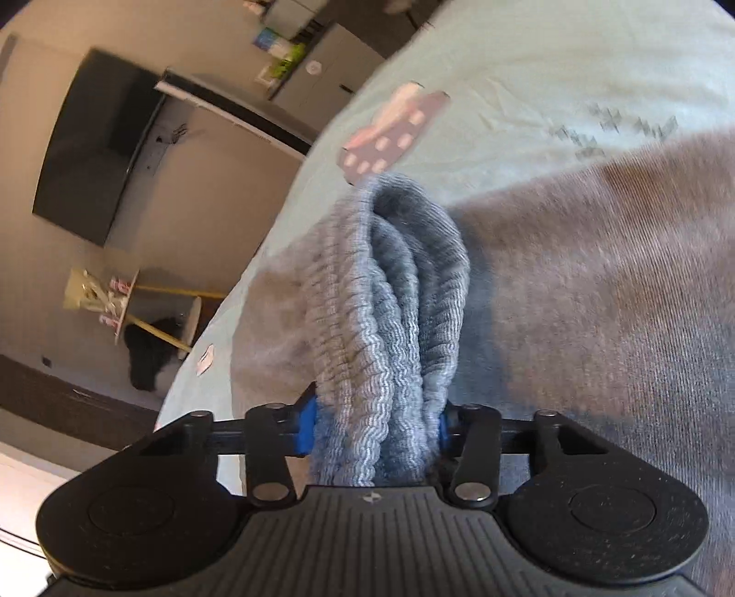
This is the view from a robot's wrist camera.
### Figure out whether the spot at (263,549) or the spot at (537,249) is nearer the camera. Reply in plain English.
Checking the spot at (537,249) against the spot at (263,549), the one with less depth is the spot at (263,549).

### Figure out whether the spot at (518,57) or the spot at (416,224) is nearer the camera. Reply in plain English.
Checking the spot at (416,224) against the spot at (518,57), the one with less depth is the spot at (416,224).

### Figure out whether the spot at (133,271) or the spot at (556,186) is nearer the camera. Reply in plain English.
Checking the spot at (556,186) against the spot at (133,271), the one with less depth is the spot at (556,186).

### What's the distance from my viewpoint to the spot at (404,29) (m)? Reply in plain English.
The camera is separated from the spot at (404,29) by 1.105 m.

### What distance separates the spot at (263,549) from the spot at (556,186) (m)? Reply in plain English.
The spot at (263,549) and the spot at (556,186) are 0.163 m apart.

### distance the spot at (133,271) and the spot at (537,249)
Report lengths in m. Reply in plain English.
The direct distance between the spot at (133,271) and the spot at (537,249) works out to 2.331 m.

### Not the pixel distance, the real one: how far is the spot at (416,224) from the spot at (518,57) (m)? Reply in plain English.
From the spot at (416,224) to the spot at (518,57) it is 0.246 m.

